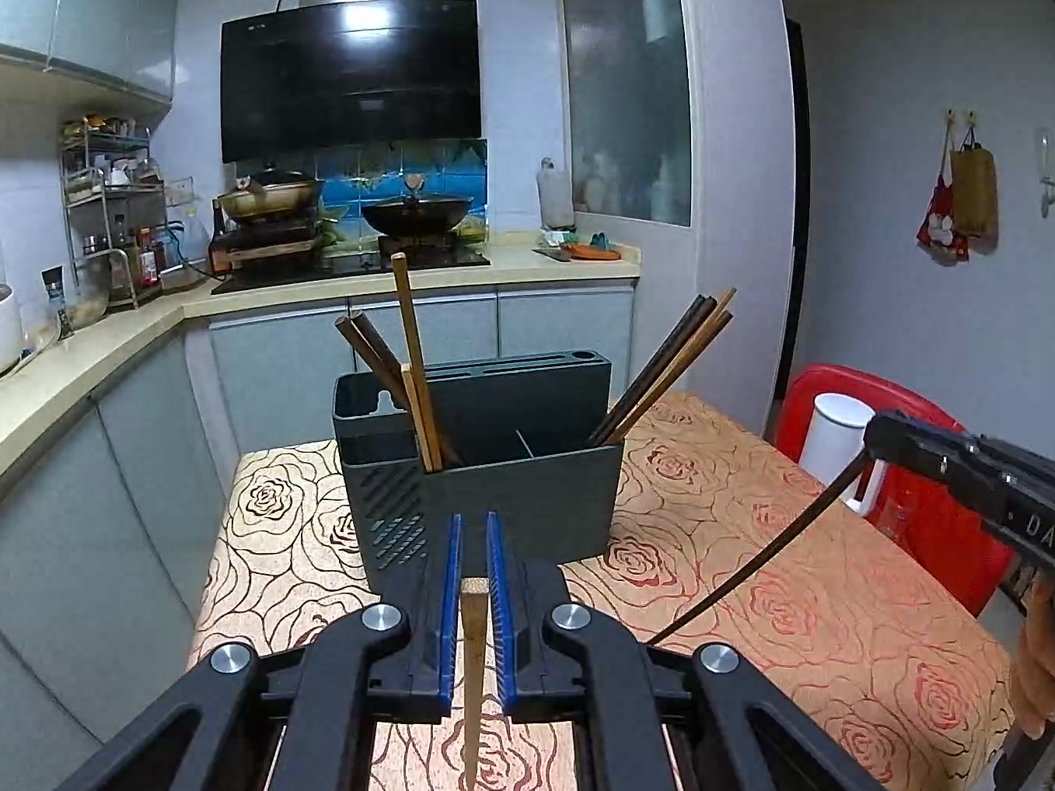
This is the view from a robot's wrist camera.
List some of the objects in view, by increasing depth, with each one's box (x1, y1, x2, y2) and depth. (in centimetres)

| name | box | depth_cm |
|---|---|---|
| dark green utensil holder | [334, 351, 623, 591] | 37.2 |
| white pitcher | [799, 393, 886, 516] | 64.9 |
| black wok | [362, 197, 470, 238] | 119.0 |
| black gas stove | [212, 236, 490, 295] | 123.3 |

